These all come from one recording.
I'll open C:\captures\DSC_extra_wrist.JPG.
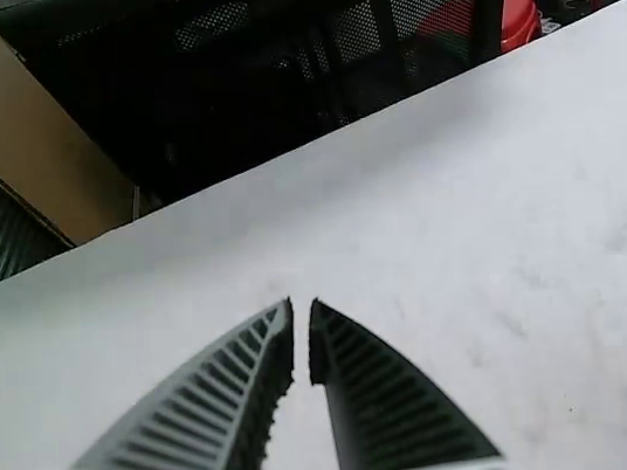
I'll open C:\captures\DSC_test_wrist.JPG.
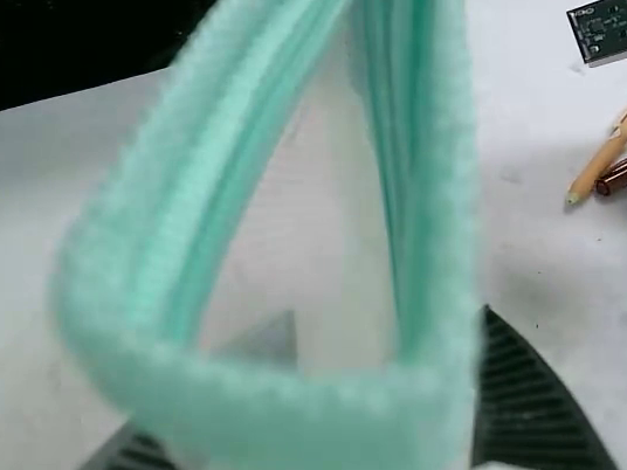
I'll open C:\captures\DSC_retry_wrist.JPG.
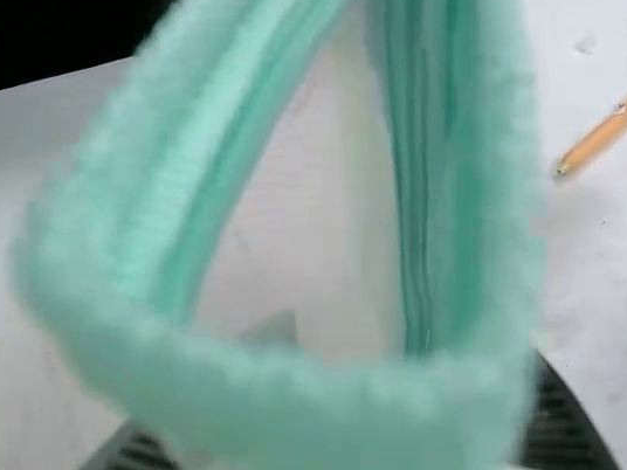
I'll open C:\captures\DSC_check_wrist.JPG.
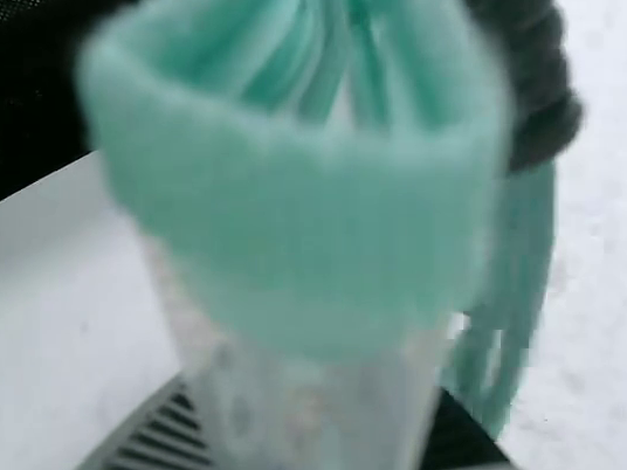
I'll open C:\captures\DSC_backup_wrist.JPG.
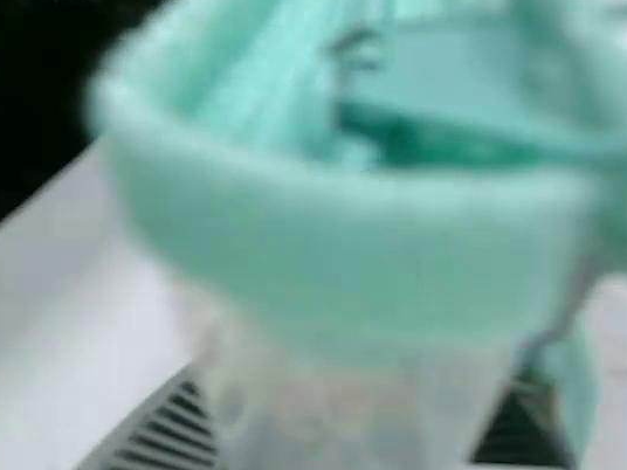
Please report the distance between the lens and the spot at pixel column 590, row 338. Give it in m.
0.214 metres
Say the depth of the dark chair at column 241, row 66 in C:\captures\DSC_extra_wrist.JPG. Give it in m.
0.499 metres
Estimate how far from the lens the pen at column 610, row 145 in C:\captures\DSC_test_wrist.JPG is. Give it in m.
0.352 metres
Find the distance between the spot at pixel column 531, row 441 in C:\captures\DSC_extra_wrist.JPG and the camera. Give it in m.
0.238 metres
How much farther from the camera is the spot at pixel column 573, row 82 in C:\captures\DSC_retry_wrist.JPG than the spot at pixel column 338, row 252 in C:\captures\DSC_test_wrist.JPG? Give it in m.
0.173 metres
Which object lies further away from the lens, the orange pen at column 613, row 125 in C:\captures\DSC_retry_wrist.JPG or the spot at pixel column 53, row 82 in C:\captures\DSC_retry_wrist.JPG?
The spot at pixel column 53, row 82 in C:\captures\DSC_retry_wrist.JPG
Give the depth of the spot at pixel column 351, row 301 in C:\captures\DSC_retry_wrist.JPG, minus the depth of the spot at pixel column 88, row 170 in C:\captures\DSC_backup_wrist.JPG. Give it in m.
-0.141 metres
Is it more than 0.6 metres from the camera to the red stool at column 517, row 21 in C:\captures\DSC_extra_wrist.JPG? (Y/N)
Y
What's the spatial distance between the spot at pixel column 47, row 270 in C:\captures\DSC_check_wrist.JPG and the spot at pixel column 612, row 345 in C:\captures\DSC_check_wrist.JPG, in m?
0.369 metres
